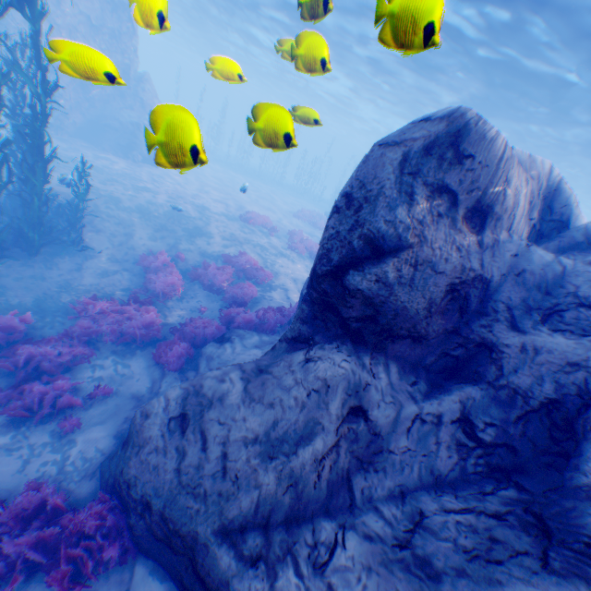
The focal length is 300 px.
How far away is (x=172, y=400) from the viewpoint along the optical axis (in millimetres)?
5039

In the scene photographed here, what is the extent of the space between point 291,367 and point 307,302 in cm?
138

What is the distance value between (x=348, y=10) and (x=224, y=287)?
17.2 metres

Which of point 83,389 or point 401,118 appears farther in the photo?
point 401,118

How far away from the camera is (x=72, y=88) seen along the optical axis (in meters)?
19.4

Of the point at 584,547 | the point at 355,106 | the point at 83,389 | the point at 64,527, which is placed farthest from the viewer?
the point at 355,106

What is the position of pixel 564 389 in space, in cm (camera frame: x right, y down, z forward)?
(352, 123, 387)

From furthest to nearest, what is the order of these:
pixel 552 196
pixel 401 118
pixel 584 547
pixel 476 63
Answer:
pixel 401 118 → pixel 476 63 → pixel 552 196 → pixel 584 547

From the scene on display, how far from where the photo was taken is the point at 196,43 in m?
42.3

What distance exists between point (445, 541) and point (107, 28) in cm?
2972

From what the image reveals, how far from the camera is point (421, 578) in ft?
10.5

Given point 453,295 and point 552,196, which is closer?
point 453,295

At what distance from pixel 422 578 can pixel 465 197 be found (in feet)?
16.1

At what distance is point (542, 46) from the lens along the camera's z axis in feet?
41.4

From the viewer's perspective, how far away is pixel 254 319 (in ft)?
31.1

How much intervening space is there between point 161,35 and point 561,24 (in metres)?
57.9

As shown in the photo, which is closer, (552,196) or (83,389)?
(552,196)

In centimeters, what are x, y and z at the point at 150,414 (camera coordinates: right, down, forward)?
(-248, 202, 504)

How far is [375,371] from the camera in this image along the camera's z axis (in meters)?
4.61

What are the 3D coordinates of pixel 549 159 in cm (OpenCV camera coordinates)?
(2212, -1184, 2569)

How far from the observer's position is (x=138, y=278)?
446 inches

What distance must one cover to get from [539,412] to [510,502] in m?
1.22

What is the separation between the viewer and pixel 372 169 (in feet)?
14.6
